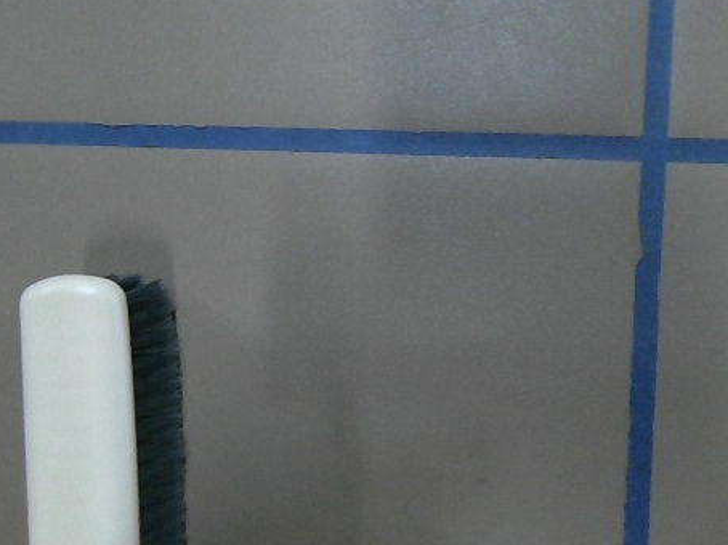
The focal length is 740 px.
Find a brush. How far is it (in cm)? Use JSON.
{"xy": [100, 356], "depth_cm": 27.0}
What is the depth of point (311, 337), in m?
0.31
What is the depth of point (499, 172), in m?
0.31
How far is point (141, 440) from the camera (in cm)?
31.7
